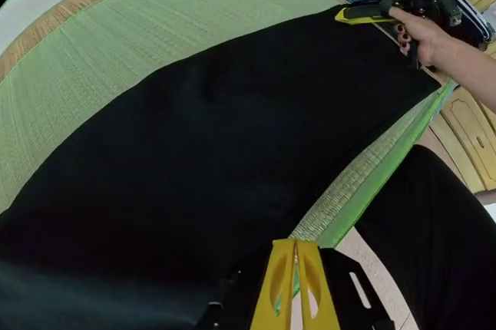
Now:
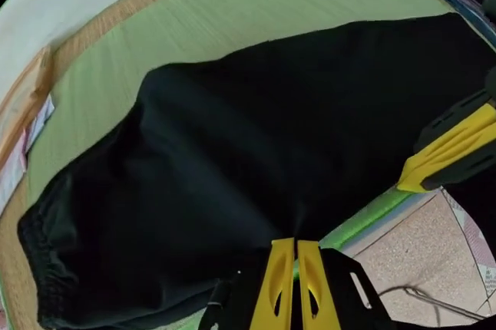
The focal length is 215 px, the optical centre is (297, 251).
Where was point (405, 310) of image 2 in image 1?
out of view
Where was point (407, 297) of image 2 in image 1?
hidden
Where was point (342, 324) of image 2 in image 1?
on the gripper
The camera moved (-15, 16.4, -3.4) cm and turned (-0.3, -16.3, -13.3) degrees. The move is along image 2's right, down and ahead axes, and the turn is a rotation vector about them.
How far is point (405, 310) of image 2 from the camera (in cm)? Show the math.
Match in image 1: out of view, so can't triangulate
Depth by eye ≈ 94.4 cm
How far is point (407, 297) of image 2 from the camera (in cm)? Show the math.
Match in image 1: hidden, so can't triangulate
Depth by eye ≈ 93.6 cm
